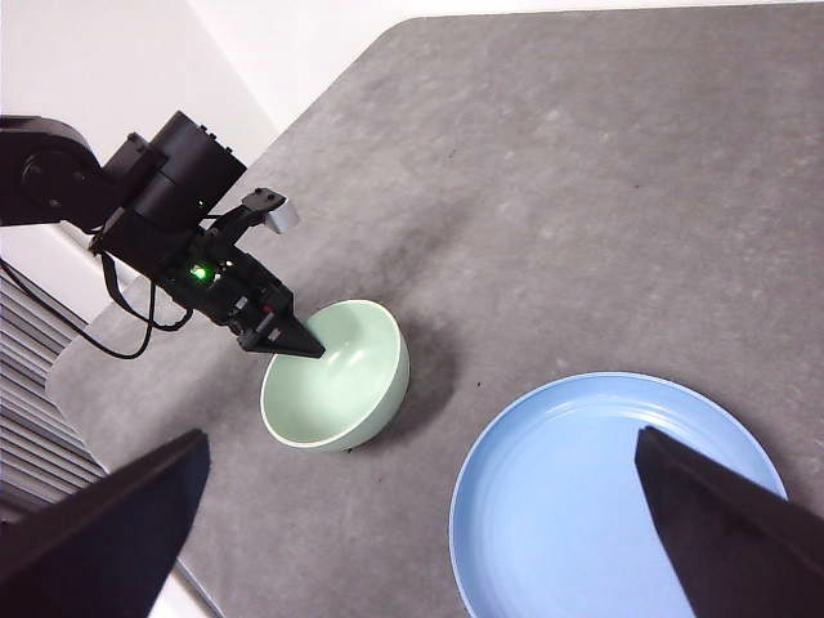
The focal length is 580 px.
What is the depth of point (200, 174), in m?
0.399
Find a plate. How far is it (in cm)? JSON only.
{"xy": [580, 515], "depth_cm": 38.1}
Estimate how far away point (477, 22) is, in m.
0.879
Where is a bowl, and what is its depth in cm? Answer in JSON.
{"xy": [346, 386], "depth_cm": 52.2}
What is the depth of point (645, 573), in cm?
34.8
